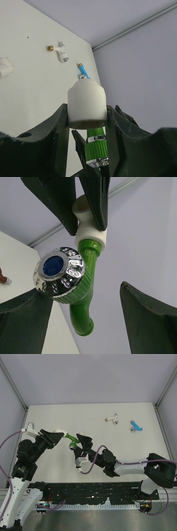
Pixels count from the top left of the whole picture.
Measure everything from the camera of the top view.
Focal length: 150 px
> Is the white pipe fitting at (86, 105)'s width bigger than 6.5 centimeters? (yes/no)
No.
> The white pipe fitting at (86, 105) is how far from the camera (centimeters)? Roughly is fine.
12 centimeters.
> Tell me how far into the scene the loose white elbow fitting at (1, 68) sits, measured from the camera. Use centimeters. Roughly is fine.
38 centimeters.
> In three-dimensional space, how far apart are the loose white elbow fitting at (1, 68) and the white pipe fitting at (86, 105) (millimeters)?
355 millimeters.
